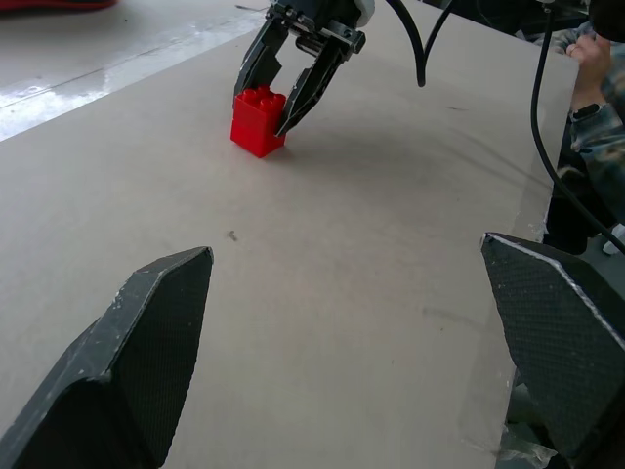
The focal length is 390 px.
Question: Work out whether pixel x=385, y=353 or pixel x=442, y=286 is the more distant one.
Answer: pixel x=442, y=286

Question: What depth does the camera see pixel x=251, y=119 at? (in m) No need to be exact.
Answer: 0.27 metres

Question: Any idea how far pixel x=442, y=286 is from pixel x=70, y=137? (in m) No need to be exact.
Answer: 0.27 metres

Question: Estimate the true distance between pixel x=385, y=353 and pixel x=251, y=119. (in m) No need to be exact.
Answer: 0.18 metres

Question: How far apart, point to point, are pixel x=551, y=171 and pixel x=269, y=229? (in m) No need to be exact.
Answer: 0.26 metres

Question: Is pixel x=551, y=171 more than 0.61 metres from where the picture was taken?
Answer: no

Question: Is pixel x=269, y=229 at less than 0.4 metres from the camera?
Answer: yes

Question: Which is at a greater distance from the camera, pixel x=131, y=213 or pixel x=70, y=137?
Answer: pixel x=70, y=137

